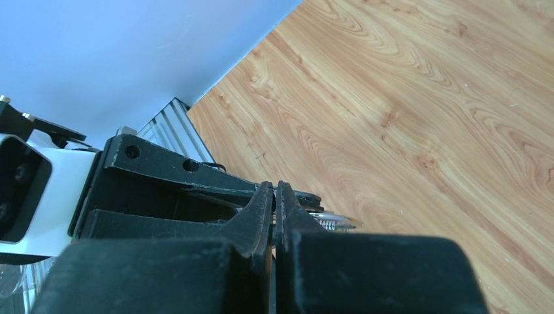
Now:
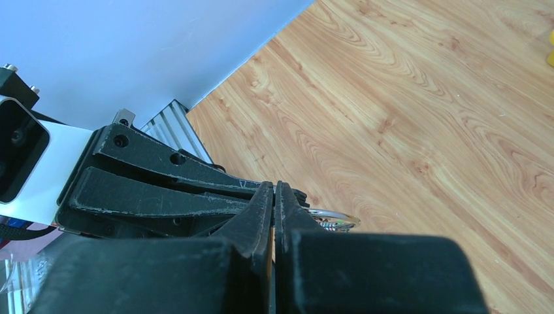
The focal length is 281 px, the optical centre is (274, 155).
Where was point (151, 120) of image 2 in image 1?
[153, 119]
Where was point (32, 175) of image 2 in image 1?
moved
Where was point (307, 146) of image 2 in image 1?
[308, 143]
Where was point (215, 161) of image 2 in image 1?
[216, 160]
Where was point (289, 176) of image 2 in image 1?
[290, 174]
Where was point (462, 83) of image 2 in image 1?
[470, 72]
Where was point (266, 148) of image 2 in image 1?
[267, 145]
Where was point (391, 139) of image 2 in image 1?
[395, 133]
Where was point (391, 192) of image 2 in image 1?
[395, 189]
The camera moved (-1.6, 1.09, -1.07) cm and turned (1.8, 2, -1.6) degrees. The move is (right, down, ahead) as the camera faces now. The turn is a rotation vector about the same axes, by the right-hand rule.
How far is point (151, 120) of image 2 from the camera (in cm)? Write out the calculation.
In image 1: (153, 119)
Lens distortion: small
Without the rotation = (153, 119) rotated by (-1.8, -2, 1.6) degrees = (143, 124)
Disparity in x = 143 - 151 = -8 px, too small to triangulate
Depth ~ 67.4 cm
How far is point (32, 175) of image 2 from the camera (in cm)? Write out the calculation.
In image 1: it moved, so can't triangulate
Depth ~ 14.6 cm
